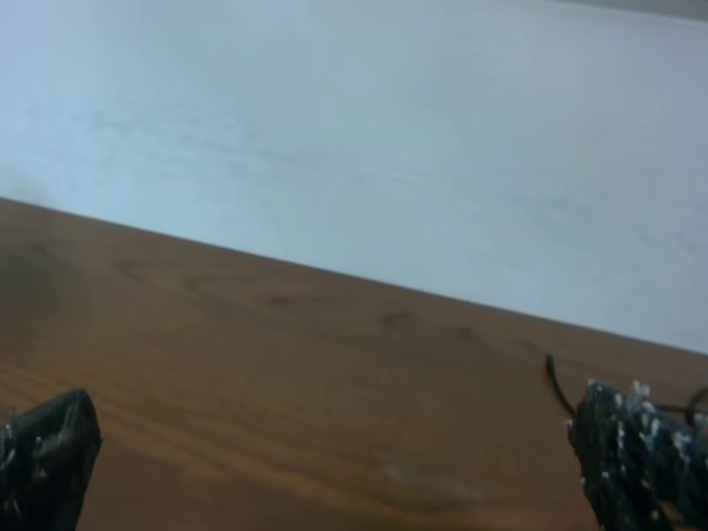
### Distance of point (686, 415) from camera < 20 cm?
No

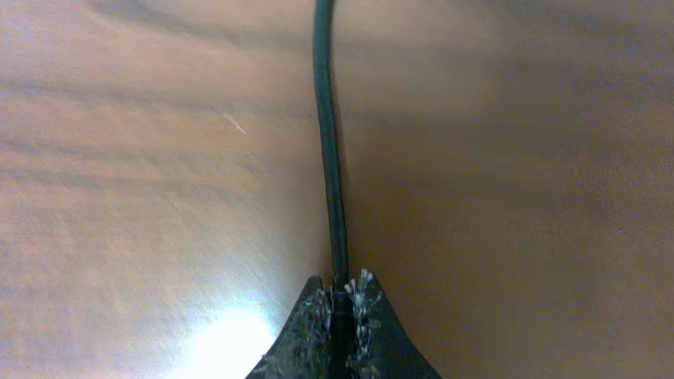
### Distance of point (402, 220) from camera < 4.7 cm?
No

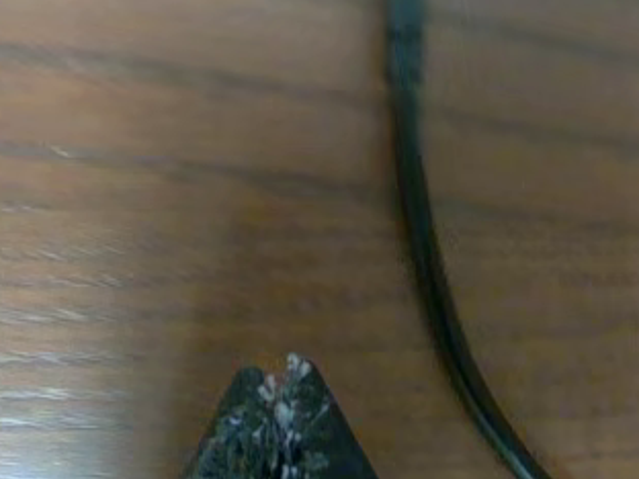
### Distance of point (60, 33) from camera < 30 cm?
Yes

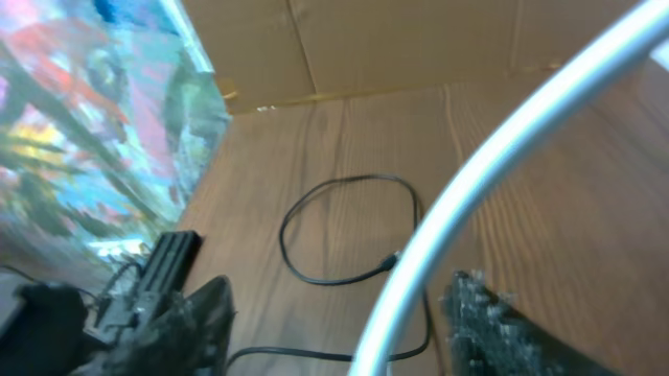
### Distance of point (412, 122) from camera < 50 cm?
No

